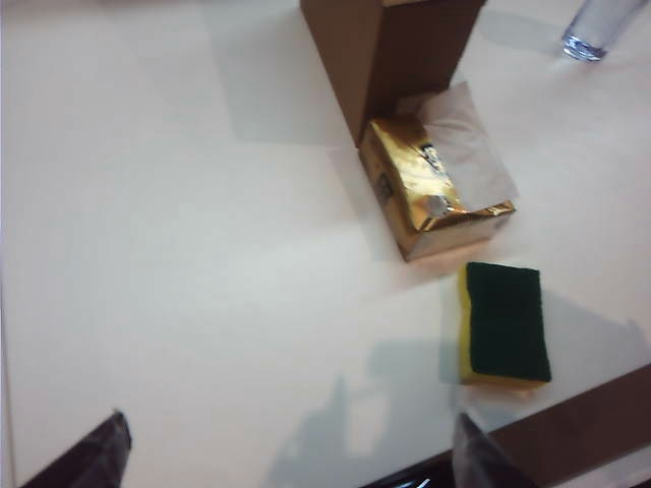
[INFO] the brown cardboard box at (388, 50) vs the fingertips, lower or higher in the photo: higher
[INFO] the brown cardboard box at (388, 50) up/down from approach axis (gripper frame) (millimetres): up 34
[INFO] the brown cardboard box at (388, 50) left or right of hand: right
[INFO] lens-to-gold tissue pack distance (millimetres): 409
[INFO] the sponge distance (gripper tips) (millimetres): 343
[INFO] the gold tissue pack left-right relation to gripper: right
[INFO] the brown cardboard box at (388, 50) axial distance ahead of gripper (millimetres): 360
